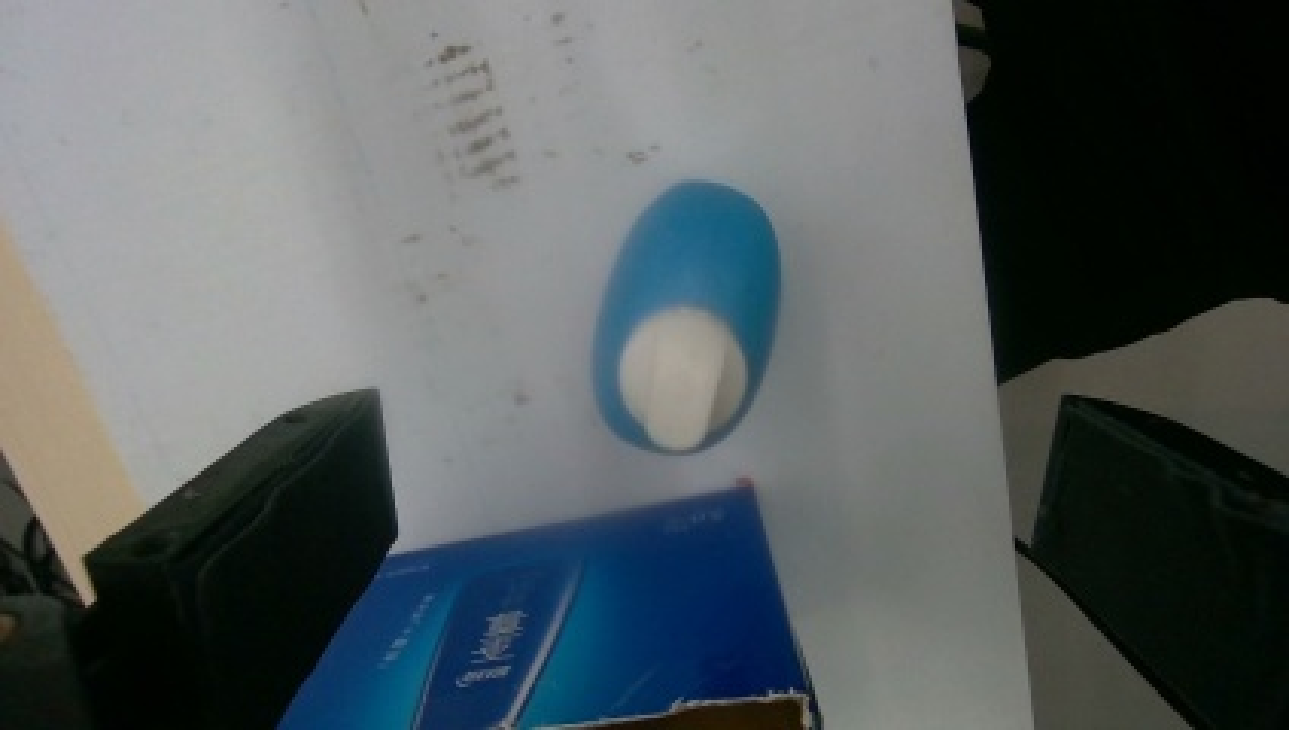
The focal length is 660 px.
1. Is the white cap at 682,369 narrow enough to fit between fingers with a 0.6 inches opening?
no
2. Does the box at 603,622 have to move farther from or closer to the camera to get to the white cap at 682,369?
closer
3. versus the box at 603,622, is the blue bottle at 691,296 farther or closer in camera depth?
closer
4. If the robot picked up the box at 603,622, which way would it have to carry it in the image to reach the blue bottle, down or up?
up
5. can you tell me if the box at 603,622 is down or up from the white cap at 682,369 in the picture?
down
